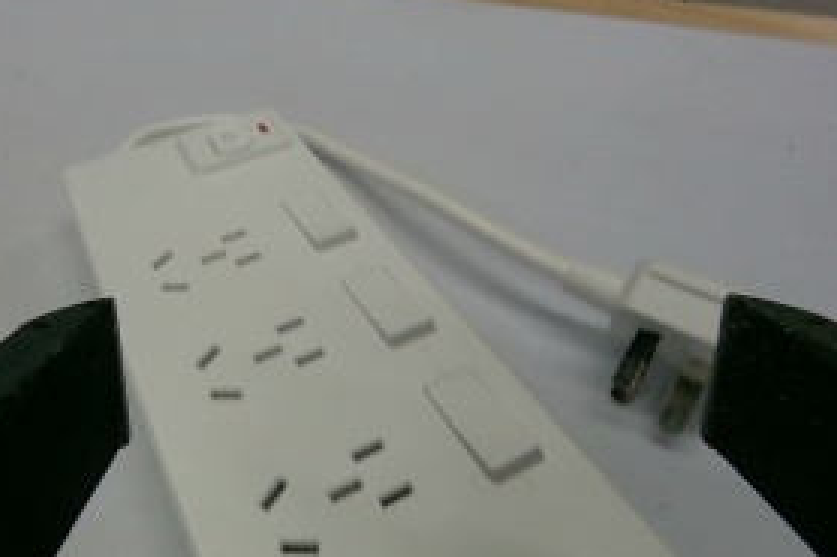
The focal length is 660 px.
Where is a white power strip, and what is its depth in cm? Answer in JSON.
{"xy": [398, 510], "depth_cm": 13.6}
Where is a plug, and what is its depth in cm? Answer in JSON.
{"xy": [666, 317], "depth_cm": 16.5}
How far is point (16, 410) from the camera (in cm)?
7.0
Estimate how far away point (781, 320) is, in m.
0.083
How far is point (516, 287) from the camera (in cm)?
21.8
